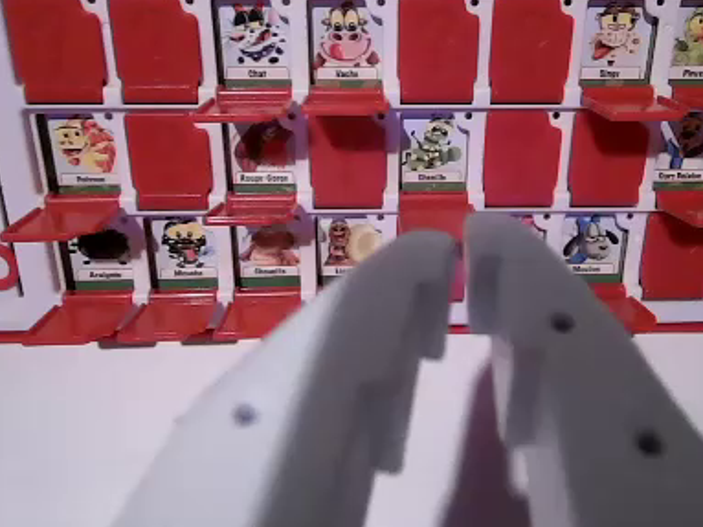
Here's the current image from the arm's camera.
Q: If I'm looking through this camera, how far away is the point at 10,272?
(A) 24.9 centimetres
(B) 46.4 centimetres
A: A
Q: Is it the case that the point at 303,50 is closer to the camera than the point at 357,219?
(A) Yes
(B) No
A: A
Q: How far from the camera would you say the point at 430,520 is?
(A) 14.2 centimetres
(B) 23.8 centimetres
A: B
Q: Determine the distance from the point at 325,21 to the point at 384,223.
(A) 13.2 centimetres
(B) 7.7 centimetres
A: B
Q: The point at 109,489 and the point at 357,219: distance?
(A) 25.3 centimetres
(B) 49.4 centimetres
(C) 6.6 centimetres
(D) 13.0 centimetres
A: D
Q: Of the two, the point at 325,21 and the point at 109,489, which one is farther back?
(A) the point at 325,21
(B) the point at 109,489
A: B
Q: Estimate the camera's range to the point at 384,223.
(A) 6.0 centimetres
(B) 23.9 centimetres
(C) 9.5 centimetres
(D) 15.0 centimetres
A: B
